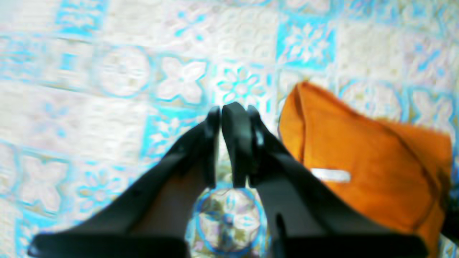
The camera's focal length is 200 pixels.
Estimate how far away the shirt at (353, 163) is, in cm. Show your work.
Real size ≈ 20.9 cm
Edge pixels: (281, 137), (442, 197)
Size in the image = √((442 - 281)² + (197 - 137)²) = 172 px
Depth = focal length × real size / size in the image = 200 × 20.9 / 172 = 24.3 cm
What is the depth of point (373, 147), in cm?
24.8
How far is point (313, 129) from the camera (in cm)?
25.2
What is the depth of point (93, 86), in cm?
27.4
